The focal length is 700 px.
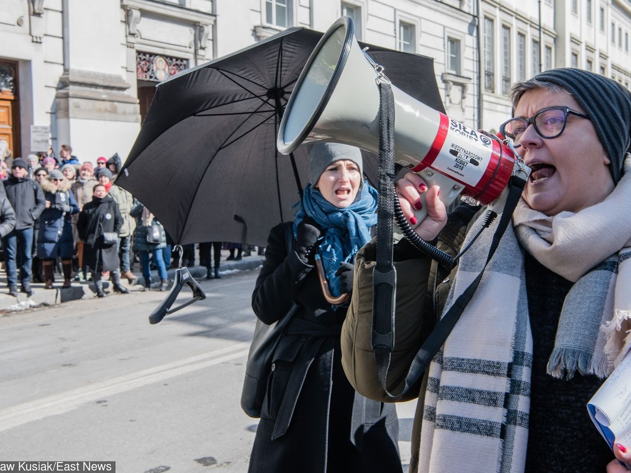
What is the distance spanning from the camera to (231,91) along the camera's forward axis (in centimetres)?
297

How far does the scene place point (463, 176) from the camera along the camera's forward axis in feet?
5.04

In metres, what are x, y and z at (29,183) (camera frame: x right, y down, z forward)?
(-3.95, -0.74, 9.61)

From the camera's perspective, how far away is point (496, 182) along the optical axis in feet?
5.13

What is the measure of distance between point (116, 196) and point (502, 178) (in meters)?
9.80

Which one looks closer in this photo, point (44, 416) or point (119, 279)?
point (44, 416)

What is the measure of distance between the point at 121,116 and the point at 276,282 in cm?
1213

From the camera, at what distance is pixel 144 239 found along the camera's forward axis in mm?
10543

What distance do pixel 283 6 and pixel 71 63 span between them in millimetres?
6750

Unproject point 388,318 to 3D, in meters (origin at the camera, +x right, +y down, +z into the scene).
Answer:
(0.15, 0.17, 1.42)

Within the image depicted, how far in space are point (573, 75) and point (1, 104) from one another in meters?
13.0

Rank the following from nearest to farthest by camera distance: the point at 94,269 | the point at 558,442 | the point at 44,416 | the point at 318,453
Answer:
1. the point at 558,442
2. the point at 318,453
3. the point at 44,416
4. the point at 94,269

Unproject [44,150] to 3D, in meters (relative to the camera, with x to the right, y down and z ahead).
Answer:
(-4.73, -1.50, 12.11)

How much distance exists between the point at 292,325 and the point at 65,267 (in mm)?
7975

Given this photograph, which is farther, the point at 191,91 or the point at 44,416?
the point at 44,416

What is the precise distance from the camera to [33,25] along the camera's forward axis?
41.0ft

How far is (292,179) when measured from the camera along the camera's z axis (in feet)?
10.7

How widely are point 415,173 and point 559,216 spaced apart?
0.32 m

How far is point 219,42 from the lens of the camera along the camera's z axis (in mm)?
15931

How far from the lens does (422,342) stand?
164 centimetres

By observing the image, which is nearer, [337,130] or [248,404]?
[337,130]

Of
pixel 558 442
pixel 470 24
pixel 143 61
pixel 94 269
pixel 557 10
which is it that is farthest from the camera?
pixel 557 10

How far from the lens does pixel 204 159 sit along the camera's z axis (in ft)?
10.4
